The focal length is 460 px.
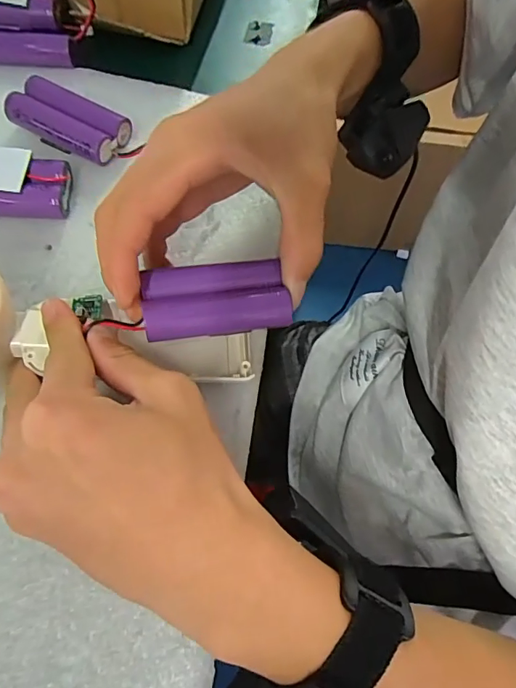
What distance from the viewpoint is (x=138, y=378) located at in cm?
17.9

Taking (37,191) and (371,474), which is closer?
(37,191)

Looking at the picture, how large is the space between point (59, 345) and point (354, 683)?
16.7cm

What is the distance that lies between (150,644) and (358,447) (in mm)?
209

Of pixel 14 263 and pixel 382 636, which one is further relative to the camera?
pixel 14 263

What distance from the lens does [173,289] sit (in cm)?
21.1

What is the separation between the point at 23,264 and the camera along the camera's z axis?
26.0cm

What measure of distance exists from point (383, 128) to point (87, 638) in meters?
0.296

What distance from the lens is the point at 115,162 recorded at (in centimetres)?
29.1

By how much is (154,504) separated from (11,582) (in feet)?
0.299

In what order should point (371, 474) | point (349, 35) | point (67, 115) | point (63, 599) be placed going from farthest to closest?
point (371, 474) > point (67, 115) > point (349, 35) > point (63, 599)

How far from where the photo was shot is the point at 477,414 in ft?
0.750

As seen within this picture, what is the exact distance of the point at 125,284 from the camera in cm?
18.6

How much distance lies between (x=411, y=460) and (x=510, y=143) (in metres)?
0.204

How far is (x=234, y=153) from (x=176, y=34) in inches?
9.00

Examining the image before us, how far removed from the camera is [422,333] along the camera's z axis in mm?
307

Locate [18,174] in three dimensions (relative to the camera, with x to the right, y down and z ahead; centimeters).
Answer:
(-13.1, -9.2, 26.0)

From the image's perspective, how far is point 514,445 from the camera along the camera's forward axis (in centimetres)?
23.5

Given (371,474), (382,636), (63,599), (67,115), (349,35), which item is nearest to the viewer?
(382,636)

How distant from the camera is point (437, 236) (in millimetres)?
330

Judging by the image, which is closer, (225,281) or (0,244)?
(225,281)

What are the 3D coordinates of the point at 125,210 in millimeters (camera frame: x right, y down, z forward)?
(-51, -51, 181)

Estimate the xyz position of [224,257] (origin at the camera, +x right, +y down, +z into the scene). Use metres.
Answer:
(-0.019, -0.049, 0.272)
